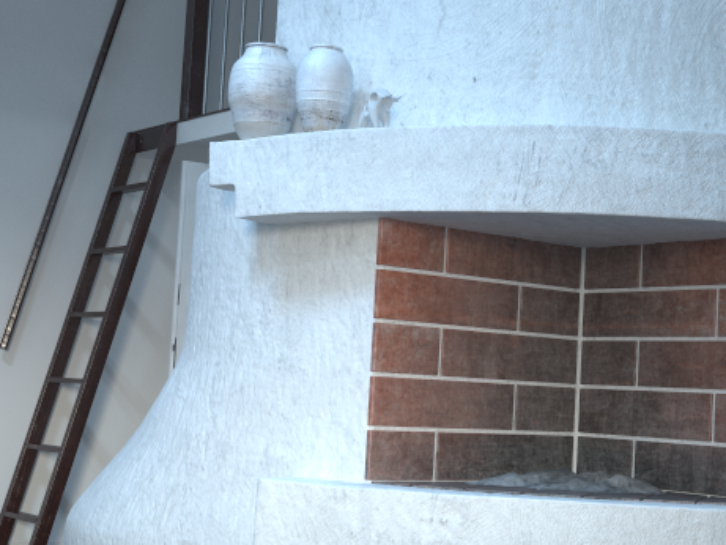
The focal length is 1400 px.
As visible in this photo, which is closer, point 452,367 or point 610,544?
point 610,544

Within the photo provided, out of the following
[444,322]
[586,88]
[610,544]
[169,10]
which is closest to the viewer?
[610,544]

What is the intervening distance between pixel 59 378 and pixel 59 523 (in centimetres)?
80

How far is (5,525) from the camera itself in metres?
7.11

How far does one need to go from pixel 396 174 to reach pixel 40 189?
13.6 feet

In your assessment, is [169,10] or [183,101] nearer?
[183,101]

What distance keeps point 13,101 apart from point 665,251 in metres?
4.36

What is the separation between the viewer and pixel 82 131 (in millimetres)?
7542

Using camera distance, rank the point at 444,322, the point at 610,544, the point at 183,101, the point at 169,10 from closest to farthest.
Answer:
the point at 610,544
the point at 444,322
the point at 183,101
the point at 169,10

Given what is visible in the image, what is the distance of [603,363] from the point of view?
4.12 metres

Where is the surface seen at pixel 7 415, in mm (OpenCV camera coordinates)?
(-1803, 725, 7240)

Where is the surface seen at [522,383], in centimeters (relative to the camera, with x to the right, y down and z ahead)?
(47, 33, 407)

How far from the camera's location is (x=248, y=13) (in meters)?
8.17

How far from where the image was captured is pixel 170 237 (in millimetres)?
7821

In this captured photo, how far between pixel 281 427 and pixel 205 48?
12.1ft

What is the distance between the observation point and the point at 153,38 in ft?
25.6

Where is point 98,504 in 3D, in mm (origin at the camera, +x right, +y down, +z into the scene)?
(-865, 763, 4652)

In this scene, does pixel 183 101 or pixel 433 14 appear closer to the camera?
pixel 433 14

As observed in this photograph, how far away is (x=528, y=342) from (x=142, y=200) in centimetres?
351

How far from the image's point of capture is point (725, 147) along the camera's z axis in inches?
137

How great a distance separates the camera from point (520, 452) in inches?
159

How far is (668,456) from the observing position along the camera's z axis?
12.7ft

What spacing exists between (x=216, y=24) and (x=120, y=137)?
92 centimetres
